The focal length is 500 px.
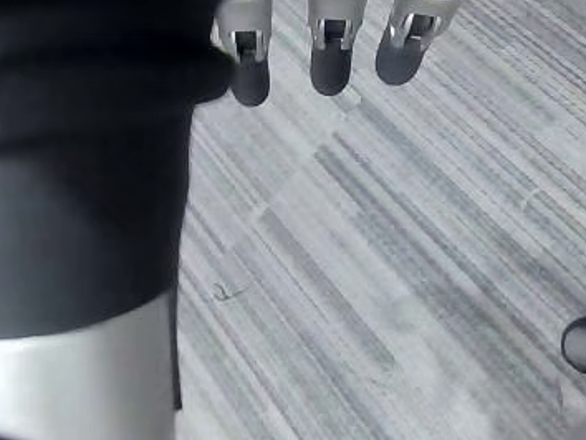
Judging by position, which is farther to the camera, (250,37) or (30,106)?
(250,37)

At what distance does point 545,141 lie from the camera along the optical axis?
23.70 inches

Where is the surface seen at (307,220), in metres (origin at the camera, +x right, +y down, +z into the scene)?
(0.019, 0.001, 0.722)

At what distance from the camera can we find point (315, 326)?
27.48 inches

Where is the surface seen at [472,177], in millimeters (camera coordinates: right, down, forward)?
(221, -52, 630)

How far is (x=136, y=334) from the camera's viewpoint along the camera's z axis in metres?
0.064

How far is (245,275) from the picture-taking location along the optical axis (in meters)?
0.762

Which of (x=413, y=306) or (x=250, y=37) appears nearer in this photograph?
(x=250, y=37)

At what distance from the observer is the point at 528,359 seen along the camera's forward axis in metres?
0.581

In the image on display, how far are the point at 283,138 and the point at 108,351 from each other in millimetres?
706

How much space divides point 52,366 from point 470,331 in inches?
24.13

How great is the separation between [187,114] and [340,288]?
2.101 ft

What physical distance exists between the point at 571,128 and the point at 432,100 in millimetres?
163

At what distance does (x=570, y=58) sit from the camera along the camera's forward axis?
23.71 inches

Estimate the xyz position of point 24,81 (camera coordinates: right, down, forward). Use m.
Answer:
(-0.026, -0.013, 0.048)

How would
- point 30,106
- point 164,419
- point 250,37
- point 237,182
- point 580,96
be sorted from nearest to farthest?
point 30,106 → point 164,419 → point 250,37 → point 580,96 → point 237,182

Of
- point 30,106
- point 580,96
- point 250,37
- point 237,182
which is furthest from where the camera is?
point 237,182

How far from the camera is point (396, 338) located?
2.127 ft

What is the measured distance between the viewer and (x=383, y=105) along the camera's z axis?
2.248 ft

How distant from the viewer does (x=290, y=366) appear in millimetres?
712

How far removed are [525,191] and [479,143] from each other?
0.263 ft

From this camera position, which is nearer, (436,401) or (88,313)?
(88,313)

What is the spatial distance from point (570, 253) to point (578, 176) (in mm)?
89
